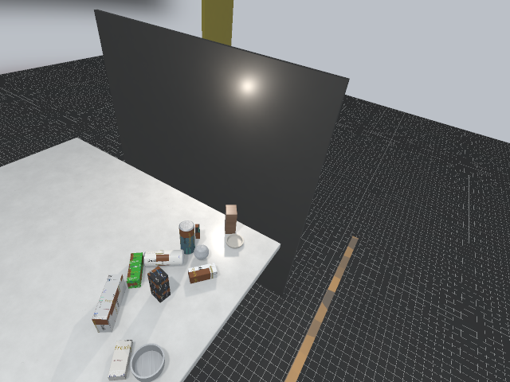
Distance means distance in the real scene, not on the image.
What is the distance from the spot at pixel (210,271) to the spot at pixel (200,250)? 9.0 centimetres
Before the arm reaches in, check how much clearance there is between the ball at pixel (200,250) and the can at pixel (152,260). 3.4 centimetres
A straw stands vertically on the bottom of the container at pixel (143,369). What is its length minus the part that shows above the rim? 3.2 centimetres
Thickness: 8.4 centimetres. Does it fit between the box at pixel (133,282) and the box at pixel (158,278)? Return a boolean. false
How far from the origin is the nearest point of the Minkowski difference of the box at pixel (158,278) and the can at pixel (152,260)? 6.9 centimetres
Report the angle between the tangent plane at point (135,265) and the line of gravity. 90°
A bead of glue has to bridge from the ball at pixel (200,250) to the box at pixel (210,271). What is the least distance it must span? 3.6 centimetres
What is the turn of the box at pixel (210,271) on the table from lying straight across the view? 20°
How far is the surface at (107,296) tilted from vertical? 90°
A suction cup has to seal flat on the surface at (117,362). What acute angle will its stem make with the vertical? 0°
